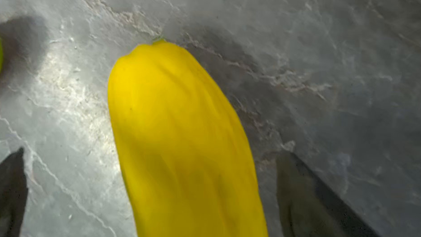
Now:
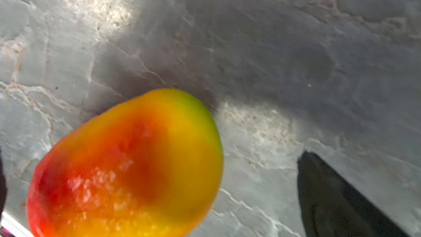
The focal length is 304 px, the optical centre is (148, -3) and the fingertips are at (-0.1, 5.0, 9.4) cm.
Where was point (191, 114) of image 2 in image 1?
out of view
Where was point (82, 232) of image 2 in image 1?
out of view
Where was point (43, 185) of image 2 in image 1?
out of view
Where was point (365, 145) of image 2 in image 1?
[98, 96]
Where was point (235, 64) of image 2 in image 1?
[36, 24]
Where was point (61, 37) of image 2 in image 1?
out of view
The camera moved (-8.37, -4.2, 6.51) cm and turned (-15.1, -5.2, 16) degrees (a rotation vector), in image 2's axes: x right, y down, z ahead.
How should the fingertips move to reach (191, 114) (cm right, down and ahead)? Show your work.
Same point in image 1: out of view, so can't triangulate
Depth by eye: about 9.8 cm
Right of the camera: about 1.4 cm
Down from the camera: about 3.5 cm
Offset = (right, down, depth) - fingertips = (1.4, 3.5, 9.8) - (-0.1, 5.0, 9.4) = (1.5, -1.5, 0.4) cm
If I closed now, would that point be between the fingertips? maybe
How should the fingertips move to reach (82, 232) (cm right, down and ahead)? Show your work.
Same point in image 1: out of view, so can't triangulate
Depth by eye: about 9.7 cm
Right of the camera: about -2.1 cm
Down from the camera: about 7.0 cm
Offset = (right, down, depth) - fingertips = (-2.1, 7.0, 9.7) - (-0.1, 5.0, 9.4) = (-2.0, 2.0, 0.3) cm
If I closed now, would that point be between the fingertips? no
